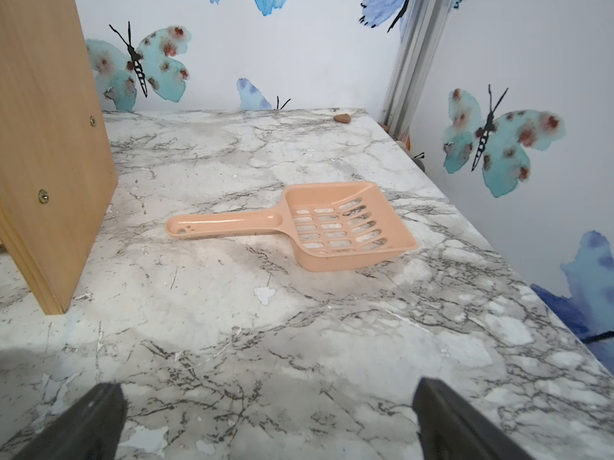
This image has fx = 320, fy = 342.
what depth is the surface at (x=71, y=165) at
Use centimetres.
19.2 centimetres

Estimate how far from the lens the surface at (x=60, y=220) is. Use centimetres.
17.9 centimetres

What distance is the surface at (x=22, y=185) from the camera at, in centimetres?
14.3 centimetres

Which is farther out, the peach scoop at pixel (x=338, y=225) or the surface at (x=69, y=247)?
the peach scoop at pixel (x=338, y=225)

Which sits in front relative to the camera, the surface at (x=532, y=78) or the surface at (x=14, y=86)?
the surface at (x=14, y=86)

What is the depth value of the surface at (x=253, y=329), in centimetres?
20.9 centimetres

